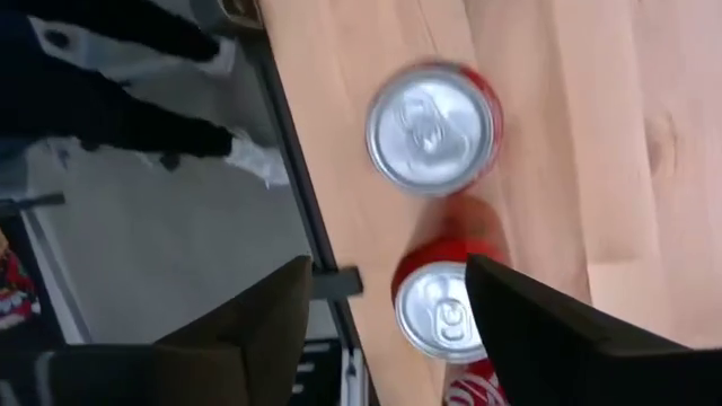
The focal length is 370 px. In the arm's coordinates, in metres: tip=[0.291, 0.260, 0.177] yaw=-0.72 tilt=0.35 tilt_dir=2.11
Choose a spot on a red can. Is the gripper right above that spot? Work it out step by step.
Red can: at (475, 389)
Where the gripper would land: (450, 171)
Gap right in the picture ≈ 0.029 m
Gap up in the picture ≈ -0.095 m
Picture right, in the arm's axes = (cos(yaw), sin(yaw)) = (cos(-0.72), sin(-0.72)) = (0.752, -0.659)
Picture up, in the arm's axes = (-sin(yaw), cos(yaw)) = (0.659, 0.752)
Move = gap right * picture right + gap up * picture up = 0.029 * (0.752, -0.659) + (-0.095) * (0.659, 0.752) = (-0.041, -0.091) m
Goal = tip + move = (0.291, 0.260) + (-0.041, -0.091) = (0.250, 0.169) m
Length of the move = sqrt((-0.041)^2 + (-0.091)^2) = 0.100 m
Lined up (within 0.02 m)? 0.100 >= 0.02, so no
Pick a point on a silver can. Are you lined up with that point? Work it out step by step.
Silver can: at (434, 317)
Where the gripper would land: (450, 171)
Gap right in the picture ≈ 0.006 m, ignoring height (the point only appears left of the landing spot because of the viewpoint)
Gap up in the picture ≈ -0.053 m
Picture right, in the arm's axes = (cos(yaw), sin(yaw)) = (cos(-0.72), sin(-0.72)) = (0.752, -0.659)
Picture up, in the arm's axes = (-sin(yaw), cos(yaw)) = (0.659, 0.752)
Move = gap right * picture right + gap up * picture up = 0.006 * (0.752, -0.659) + (-0.053) * (0.659, 0.752) = (-0.030, -0.044) m
Goal = tip + move = (0.291, 0.260) + (-0.030, -0.044) = (0.261, 0.216) m
Length of the move = sqrt((-0.030)^2 + (-0.044)^2) = 0.053 m
Lined up (within 0.02 m)? 0.053 >= 0.02, so no
